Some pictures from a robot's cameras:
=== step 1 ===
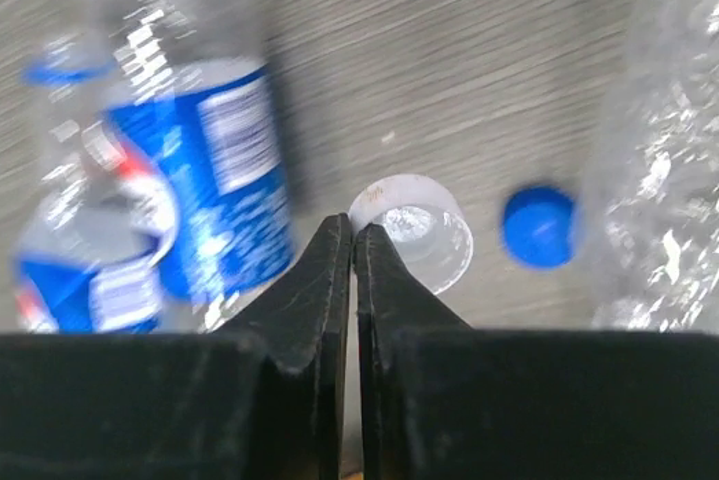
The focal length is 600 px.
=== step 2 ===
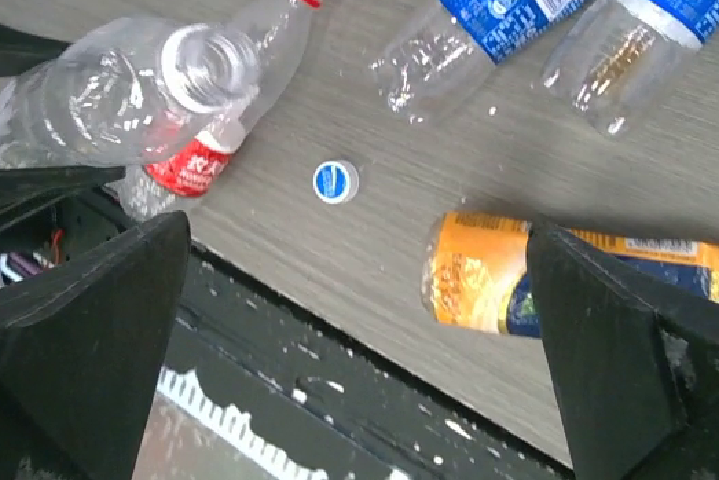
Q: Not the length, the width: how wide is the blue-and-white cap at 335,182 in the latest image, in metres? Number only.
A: 0.033
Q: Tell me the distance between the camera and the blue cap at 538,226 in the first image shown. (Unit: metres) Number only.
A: 0.222
